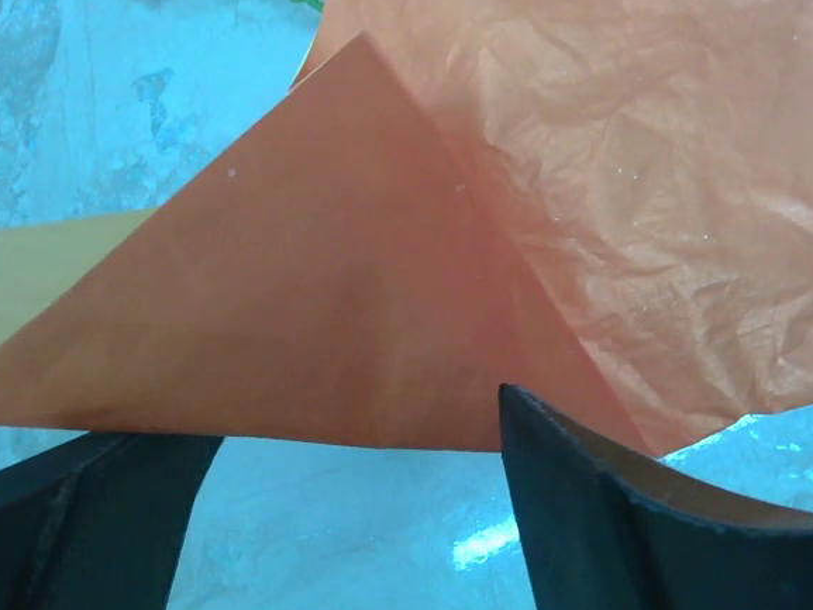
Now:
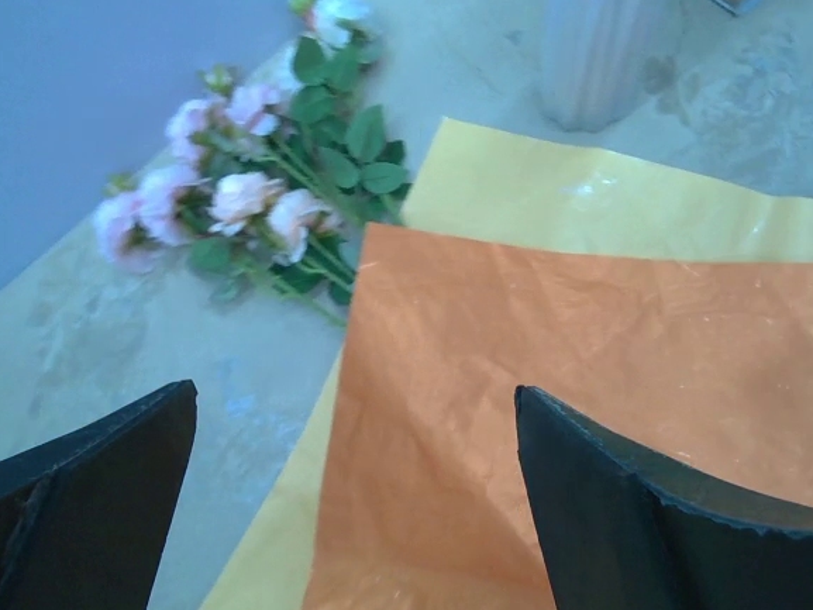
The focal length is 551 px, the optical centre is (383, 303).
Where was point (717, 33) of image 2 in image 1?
out of view
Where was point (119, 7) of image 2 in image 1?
out of view
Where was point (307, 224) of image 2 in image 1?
out of view
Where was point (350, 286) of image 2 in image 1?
out of view
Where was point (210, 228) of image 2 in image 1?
out of view
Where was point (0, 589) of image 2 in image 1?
on the gripper
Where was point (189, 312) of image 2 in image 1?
[112, 6]
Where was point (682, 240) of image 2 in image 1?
out of view
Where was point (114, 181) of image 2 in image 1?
out of view
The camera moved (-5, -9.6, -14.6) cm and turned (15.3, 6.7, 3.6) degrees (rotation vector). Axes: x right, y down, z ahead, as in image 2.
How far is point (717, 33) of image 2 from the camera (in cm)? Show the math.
In image 1: out of view, so can't triangulate
Depth by eye ≈ 47.4 cm
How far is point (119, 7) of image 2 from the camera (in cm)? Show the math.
In image 1: out of view, so can't triangulate
Depth by eye ≈ 45.9 cm
